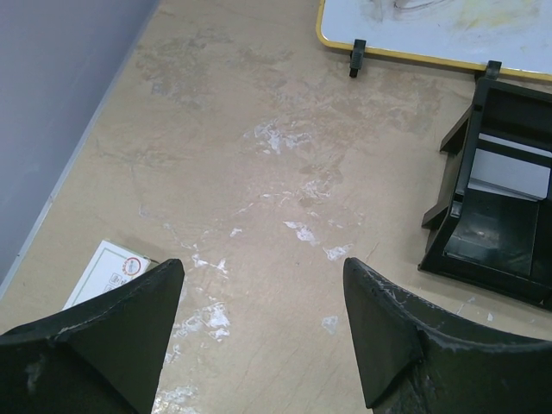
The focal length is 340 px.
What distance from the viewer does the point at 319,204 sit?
36.1 centimetres

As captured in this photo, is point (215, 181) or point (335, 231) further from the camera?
point (215, 181)

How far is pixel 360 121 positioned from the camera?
0.387m

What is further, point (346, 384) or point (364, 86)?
point (364, 86)

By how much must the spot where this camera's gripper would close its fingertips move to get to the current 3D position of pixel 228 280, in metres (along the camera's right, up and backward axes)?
(-0.044, -0.047, -0.195)

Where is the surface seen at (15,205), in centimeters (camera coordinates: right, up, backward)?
(-30.3, 0.5, -37.8)

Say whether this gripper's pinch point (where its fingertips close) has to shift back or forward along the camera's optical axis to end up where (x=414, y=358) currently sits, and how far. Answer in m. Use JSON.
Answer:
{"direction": "back", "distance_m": 0.075}

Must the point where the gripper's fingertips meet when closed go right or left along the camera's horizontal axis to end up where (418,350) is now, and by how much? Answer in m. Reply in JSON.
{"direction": "right", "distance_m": 0.038}

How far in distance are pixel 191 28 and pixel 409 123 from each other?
31.1 centimetres

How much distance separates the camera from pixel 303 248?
1.141 ft

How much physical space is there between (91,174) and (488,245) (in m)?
0.441

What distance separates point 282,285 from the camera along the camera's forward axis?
0.338m

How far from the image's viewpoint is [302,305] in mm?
331

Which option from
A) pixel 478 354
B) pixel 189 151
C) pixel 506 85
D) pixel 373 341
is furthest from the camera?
pixel 189 151

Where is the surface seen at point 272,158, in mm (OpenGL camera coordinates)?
(-9, 58, -381)

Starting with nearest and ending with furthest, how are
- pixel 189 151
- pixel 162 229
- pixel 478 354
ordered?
pixel 478 354, pixel 162 229, pixel 189 151

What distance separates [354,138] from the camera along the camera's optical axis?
381 millimetres

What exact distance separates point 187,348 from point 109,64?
38.2 centimetres

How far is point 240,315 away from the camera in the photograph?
0.332m

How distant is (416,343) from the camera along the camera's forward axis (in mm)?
72

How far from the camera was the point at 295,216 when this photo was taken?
0.359 m

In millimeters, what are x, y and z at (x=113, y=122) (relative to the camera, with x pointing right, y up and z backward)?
(-206, 109, -412)

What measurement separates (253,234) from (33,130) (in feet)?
0.908

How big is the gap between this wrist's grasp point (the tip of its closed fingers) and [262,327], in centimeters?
20.0

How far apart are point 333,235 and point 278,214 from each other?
62 mm

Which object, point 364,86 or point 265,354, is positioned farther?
point 364,86

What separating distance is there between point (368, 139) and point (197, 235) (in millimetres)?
218
